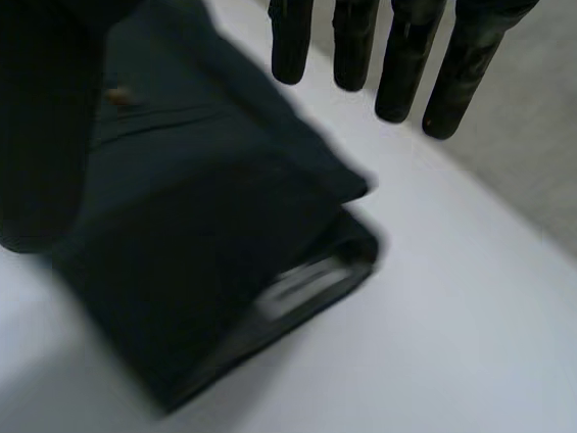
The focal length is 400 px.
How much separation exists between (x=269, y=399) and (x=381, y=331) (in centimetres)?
10.0

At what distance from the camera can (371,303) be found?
0.267 metres

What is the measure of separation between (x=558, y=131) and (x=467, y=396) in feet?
1.486

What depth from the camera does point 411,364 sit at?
248mm

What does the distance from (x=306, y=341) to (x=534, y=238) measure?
19.44 inches

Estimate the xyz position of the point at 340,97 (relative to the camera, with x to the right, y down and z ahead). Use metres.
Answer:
(0.071, -0.164, 0.555)

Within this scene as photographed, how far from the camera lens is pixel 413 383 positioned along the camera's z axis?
0.778 feet

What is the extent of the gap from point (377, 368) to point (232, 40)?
421 mm

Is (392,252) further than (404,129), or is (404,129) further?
(404,129)

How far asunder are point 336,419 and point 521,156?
1.746ft

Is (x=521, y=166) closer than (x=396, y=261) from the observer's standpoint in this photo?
No

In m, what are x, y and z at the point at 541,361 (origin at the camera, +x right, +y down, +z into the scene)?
(0.212, 0.121, 0.340)

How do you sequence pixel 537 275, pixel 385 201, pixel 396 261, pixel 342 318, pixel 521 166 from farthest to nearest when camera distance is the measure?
pixel 521 166 > pixel 537 275 > pixel 385 201 > pixel 396 261 > pixel 342 318

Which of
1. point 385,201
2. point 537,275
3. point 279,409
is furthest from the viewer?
point 537,275

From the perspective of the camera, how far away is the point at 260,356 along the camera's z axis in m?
0.194

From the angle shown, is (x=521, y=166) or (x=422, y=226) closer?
(x=422, y=226)

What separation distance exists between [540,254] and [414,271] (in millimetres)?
314

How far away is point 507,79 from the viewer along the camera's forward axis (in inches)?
22.13

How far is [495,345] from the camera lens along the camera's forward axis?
12.47 inches

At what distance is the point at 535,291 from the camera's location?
436 millimetres

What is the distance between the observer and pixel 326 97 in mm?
522

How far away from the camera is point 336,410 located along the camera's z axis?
196mm

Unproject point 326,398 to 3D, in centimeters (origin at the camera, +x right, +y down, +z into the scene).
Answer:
(1.8, 8.9, 19.7)
